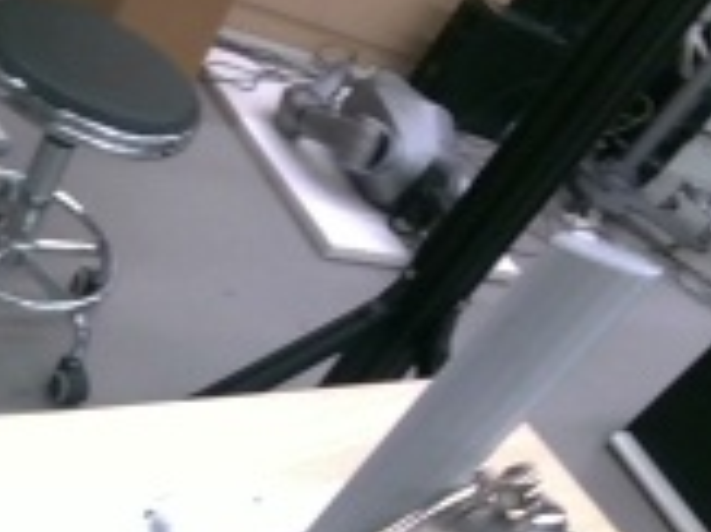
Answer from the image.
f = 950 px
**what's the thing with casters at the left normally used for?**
It's normally used for sitting on while working, and it can be rolled around.

**How far off is the surface at (276, 250) from whoever took this picture (feet)?**
6.7 ft

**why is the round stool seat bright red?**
It isn't red, it's dark grey or black.

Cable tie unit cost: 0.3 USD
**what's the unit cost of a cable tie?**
0.3 USD

**How far are the surface at (564, 429) and the post seen at (534, 399) from each other (feet)?**
6.6 ft

**How much more distant than the post seen at (534, 399) is the surface at (564, 429) (feet)?**
6.4 ft

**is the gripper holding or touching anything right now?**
I can't make out a gripper clearly in this view, so I can't tell whether it's holding anything.

